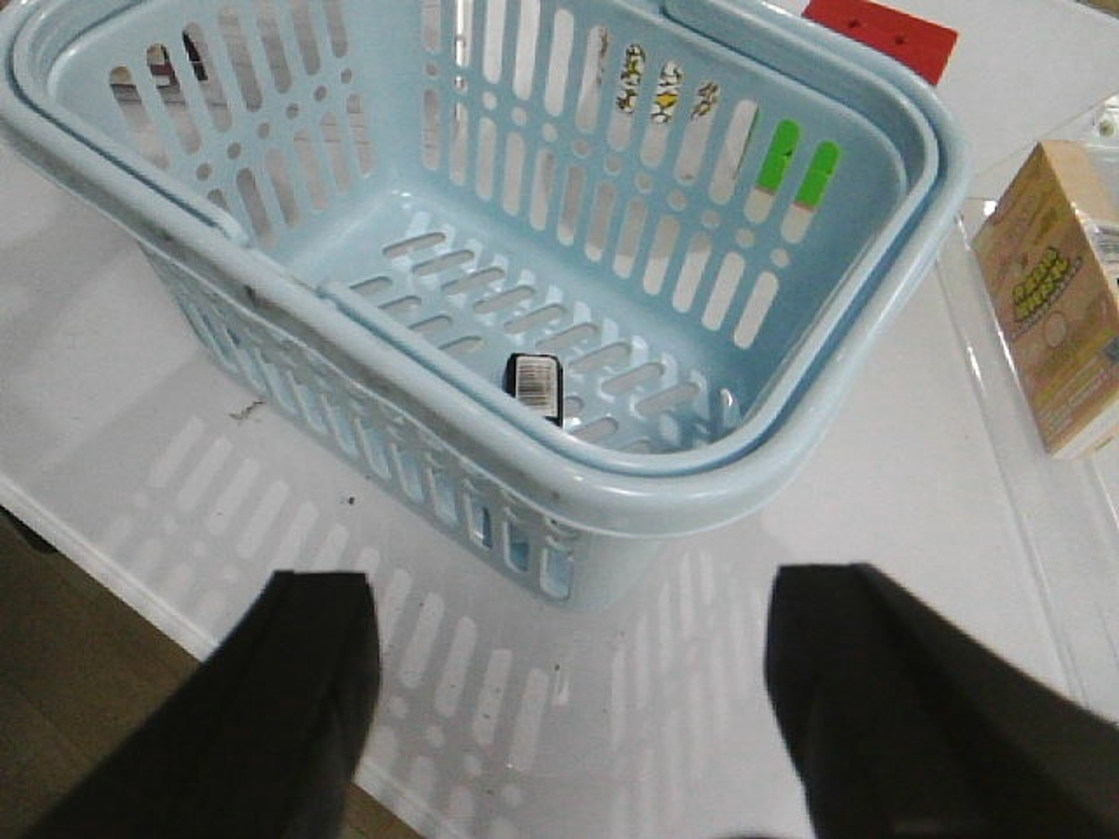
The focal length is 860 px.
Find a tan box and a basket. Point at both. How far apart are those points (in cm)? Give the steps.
Tan box: pixel (1046, 249), depth ≈ 46.4 cm
Basket: pixel (689, 200), depth ≈ 40.8 cm
Offset across the image ≈ 19.9 cm
Depth offset = 46.4 − 40.8 = 5.6 cm
Distance = √(offset across the image² + depth offset²) = √(19.9² + 5.6²) = 20.7 cm
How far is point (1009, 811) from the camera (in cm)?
7.1
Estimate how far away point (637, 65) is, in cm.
39.0
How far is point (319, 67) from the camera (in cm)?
43.0
